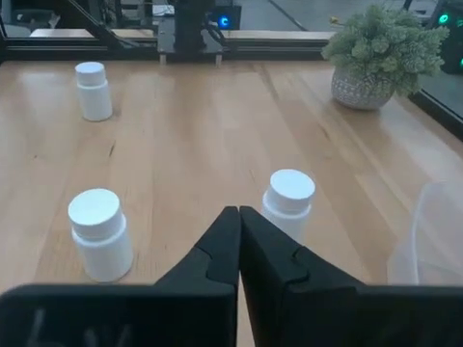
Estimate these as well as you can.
Looking at the white bottle cap located at column 290, row 191, how wide is it?
Answer:
About 3.3 cm.
Need to know the nearer one: the white bottle cap located at column 290, row 191 or the bushy green potted plant.
Answer:
The white bottle cap.
